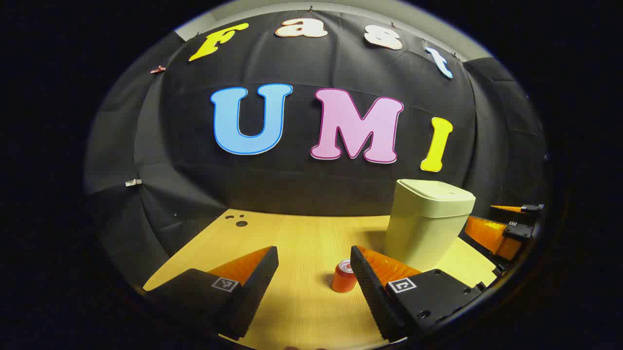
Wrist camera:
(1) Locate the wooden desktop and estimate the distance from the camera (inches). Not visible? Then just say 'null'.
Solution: (302, 233), 23.2 inches
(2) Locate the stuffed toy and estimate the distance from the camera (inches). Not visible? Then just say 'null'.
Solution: null
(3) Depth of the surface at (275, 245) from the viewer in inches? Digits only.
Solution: 19.7
